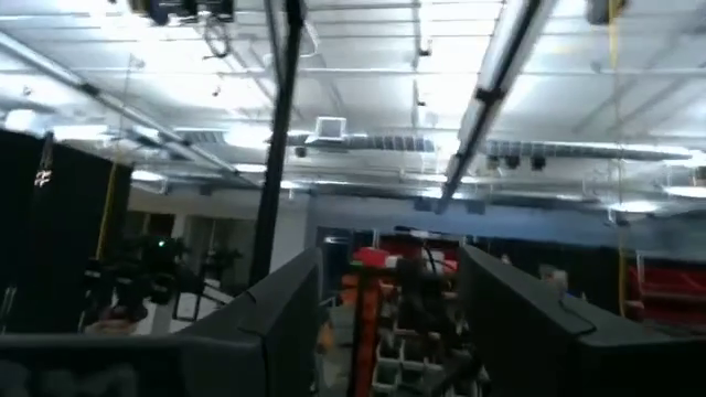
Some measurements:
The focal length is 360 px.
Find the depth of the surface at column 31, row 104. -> approx. 157 in
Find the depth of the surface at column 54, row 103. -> approx. 155 in
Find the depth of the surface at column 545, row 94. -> approx. 128 in
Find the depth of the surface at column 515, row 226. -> approx. 194 in
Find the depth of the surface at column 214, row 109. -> approx. 156 in
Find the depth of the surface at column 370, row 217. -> approx. 214 in
